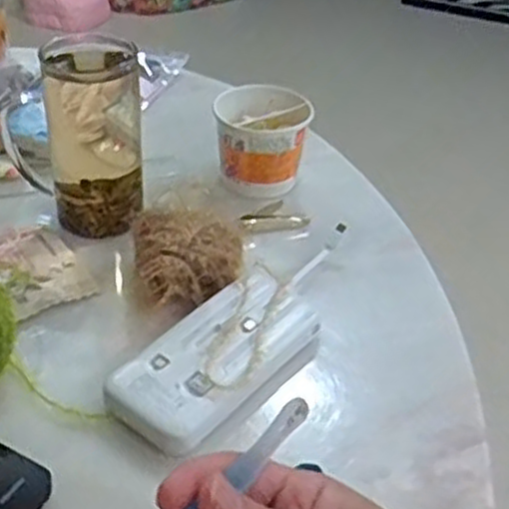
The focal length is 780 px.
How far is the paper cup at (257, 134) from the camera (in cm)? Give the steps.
Edges: (262, 83), (262, 198)
Actual size ≈ 9.7 cm
Size in the image = 198 − 83 = 115 px
Depth = focal length × actual size ÷ size in the image = 780 × 9.7 ÷ 115 = 65.8 cm
